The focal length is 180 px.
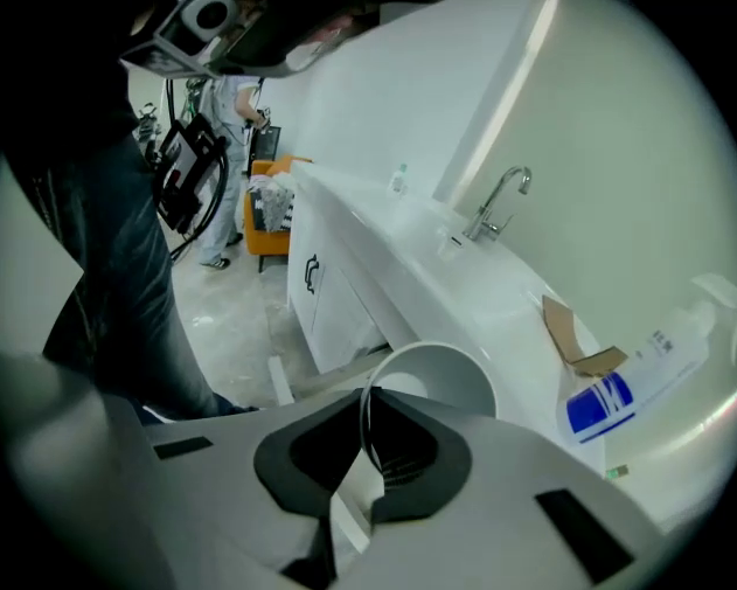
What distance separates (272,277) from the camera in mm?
1206

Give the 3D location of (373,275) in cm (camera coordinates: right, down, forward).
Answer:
(0.6, -2.5, 22.1)

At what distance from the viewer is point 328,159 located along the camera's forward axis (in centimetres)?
136.5

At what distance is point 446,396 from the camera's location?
11.5 centimetres

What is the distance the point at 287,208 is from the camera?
0.944 metres

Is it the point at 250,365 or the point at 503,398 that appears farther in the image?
the point at 250,365

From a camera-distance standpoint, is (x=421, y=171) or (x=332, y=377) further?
(x=421, y=171)

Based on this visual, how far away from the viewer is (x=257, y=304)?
102.4cm

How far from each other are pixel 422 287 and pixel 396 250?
0.172 ft

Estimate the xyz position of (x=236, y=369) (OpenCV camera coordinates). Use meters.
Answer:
(-0.683, 0.381, 0.732)

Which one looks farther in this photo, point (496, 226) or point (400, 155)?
point (400, 155)

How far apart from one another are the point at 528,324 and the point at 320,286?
0.518 m

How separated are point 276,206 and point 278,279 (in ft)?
1.726

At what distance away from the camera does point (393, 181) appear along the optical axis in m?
0.669

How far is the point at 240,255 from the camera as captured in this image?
49.57 inches

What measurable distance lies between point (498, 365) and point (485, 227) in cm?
51.2

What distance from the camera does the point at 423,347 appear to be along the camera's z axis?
10.8 cm

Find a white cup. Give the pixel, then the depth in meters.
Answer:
(446, 372), 0.114 meters
